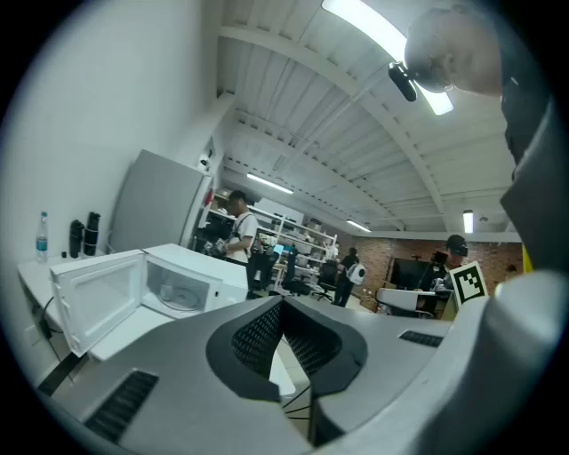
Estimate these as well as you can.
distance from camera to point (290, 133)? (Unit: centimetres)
About 200.1 centimetres
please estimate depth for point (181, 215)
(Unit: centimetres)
About 75.4 centimetres
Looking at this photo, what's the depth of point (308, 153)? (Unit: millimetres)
About 2401 millimetres
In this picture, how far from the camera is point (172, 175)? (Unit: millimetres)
About 709 millimetres
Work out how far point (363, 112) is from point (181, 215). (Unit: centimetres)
About 217.2 centimetres
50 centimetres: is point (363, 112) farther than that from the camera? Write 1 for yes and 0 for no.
1
